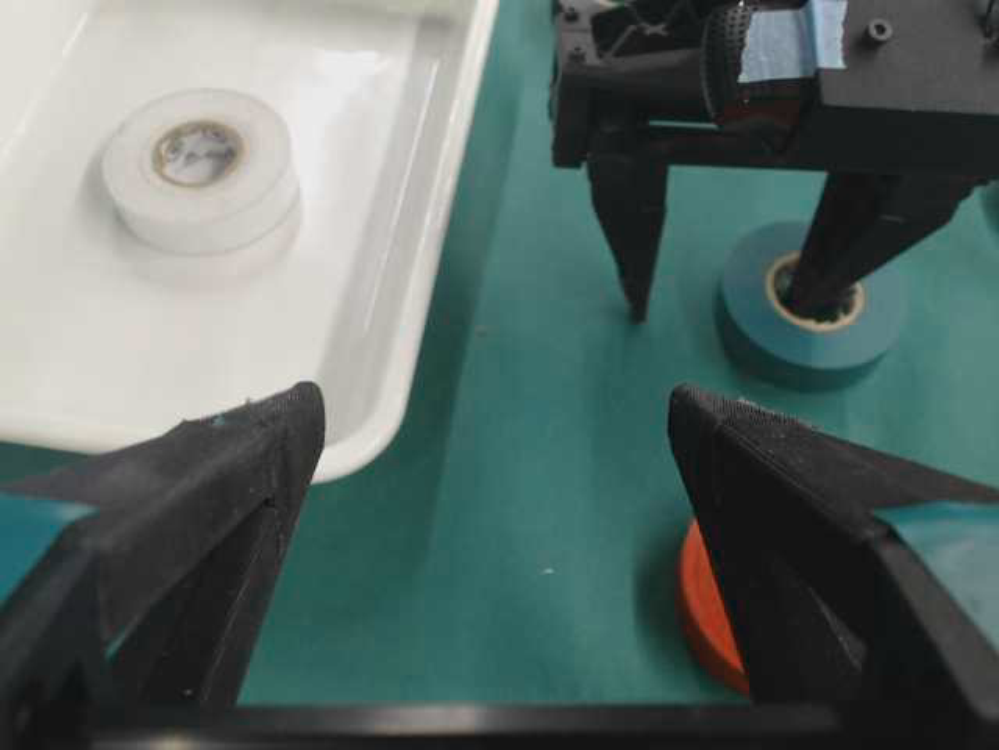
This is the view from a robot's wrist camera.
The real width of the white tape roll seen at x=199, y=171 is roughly 73 millimetres.
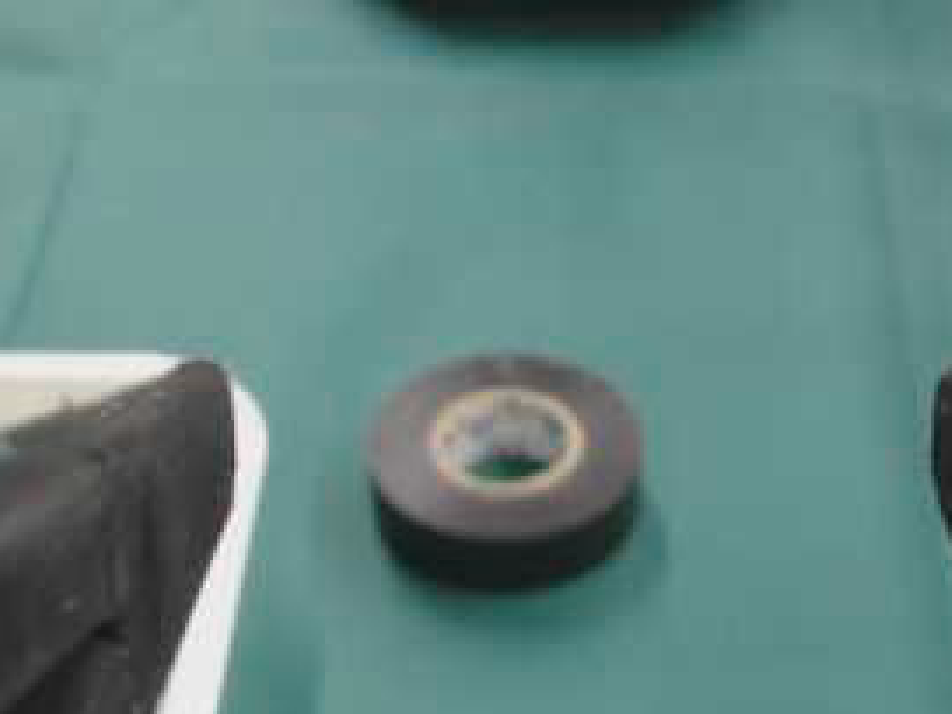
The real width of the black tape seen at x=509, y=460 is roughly 64 millimetres.
